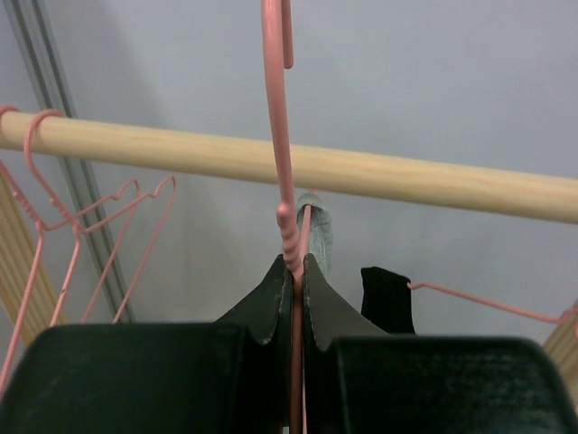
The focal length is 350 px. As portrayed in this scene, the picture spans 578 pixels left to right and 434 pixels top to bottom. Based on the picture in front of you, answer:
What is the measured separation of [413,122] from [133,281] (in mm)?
584

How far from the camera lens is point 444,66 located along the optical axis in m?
0.41

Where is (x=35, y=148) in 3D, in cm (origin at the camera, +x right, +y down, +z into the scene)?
(-18.3, -4.9, 24.8)

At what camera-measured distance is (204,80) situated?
18.29 inches

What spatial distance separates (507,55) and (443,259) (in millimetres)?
296

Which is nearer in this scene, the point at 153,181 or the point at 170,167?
the point at 170,167

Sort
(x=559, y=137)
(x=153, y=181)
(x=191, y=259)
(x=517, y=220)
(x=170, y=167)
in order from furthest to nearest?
(x=191, y=259) > (x=153, y=181) > (x=517, y=220) > (x=559, y=137) > (x=170, y=167)

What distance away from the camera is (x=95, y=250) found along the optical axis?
643 millimetres

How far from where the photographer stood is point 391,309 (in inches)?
15.25

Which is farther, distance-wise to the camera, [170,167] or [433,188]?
[170,167]

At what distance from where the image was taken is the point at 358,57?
0.42 metres

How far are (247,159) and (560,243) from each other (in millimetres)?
504

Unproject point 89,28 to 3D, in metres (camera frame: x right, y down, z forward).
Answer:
(-0.265, -0.246, 0.453)

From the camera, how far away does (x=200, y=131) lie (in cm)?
50.6

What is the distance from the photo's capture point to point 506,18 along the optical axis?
14.63 inches

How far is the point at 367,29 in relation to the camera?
400mm

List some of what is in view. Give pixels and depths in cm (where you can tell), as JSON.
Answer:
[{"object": "wooden rod", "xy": [406, 176], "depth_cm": 21.8}, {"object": "pink hanger", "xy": [281, 136]}]

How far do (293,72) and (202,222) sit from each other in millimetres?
291
